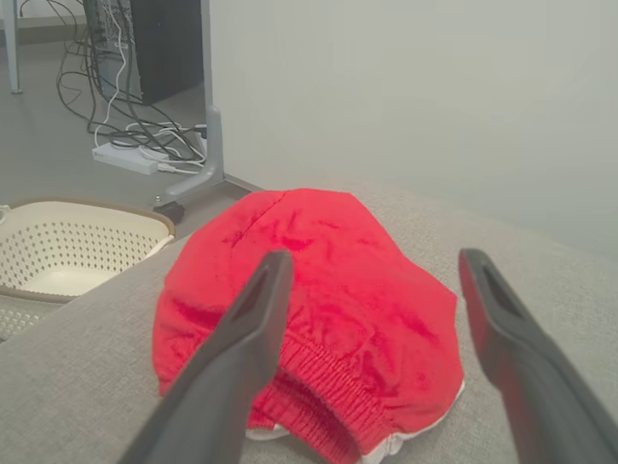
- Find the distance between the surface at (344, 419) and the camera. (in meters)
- 0.174 m.
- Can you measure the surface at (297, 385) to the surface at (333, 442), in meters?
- 0.030 m.
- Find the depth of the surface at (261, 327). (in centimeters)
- 8.1 cm.
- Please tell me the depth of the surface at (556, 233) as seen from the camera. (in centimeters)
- 65.9 cm.
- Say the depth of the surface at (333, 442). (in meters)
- 0.188 m.
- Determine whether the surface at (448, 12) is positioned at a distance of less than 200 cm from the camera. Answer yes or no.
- Yes.
